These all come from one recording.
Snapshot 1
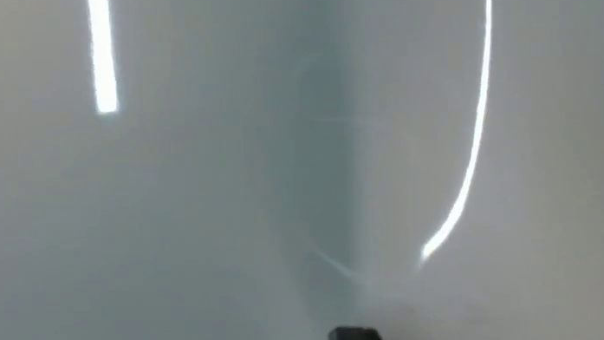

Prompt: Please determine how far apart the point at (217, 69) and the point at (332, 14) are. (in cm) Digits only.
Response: 2.4

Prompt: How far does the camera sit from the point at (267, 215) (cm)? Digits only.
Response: 15.2

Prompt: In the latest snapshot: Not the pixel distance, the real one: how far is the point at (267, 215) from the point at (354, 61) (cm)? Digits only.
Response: 3.4

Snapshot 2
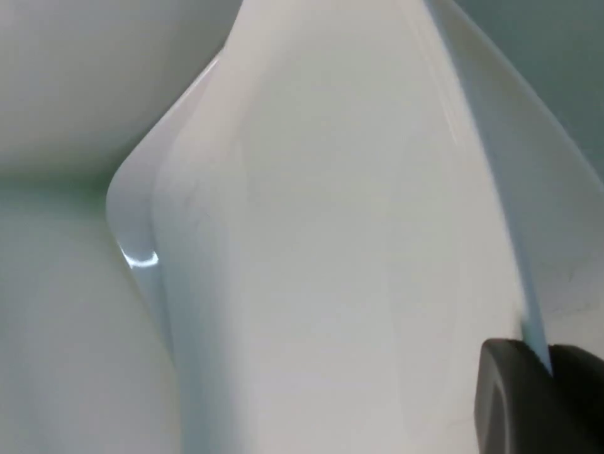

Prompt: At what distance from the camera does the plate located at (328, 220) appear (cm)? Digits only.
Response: 27.5

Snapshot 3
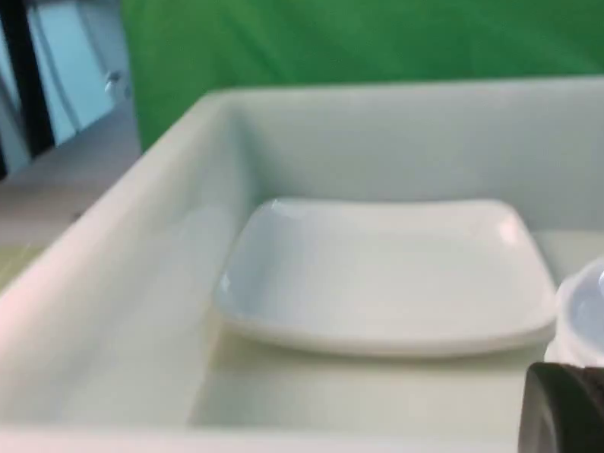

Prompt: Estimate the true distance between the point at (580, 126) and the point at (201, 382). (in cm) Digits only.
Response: 39.0

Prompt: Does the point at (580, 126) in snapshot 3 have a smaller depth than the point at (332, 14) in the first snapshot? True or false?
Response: false

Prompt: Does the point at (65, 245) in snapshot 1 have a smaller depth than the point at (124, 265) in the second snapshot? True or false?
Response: true

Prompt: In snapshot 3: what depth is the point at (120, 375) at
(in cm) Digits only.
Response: 31.3

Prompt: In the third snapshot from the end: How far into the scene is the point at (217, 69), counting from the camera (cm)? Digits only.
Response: 14.9

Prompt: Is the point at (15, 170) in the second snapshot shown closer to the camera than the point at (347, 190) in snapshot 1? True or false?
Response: false

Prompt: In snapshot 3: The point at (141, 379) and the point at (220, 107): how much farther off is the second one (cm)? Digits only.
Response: 23.4

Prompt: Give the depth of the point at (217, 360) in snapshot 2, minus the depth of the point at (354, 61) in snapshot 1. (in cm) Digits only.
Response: 17.3

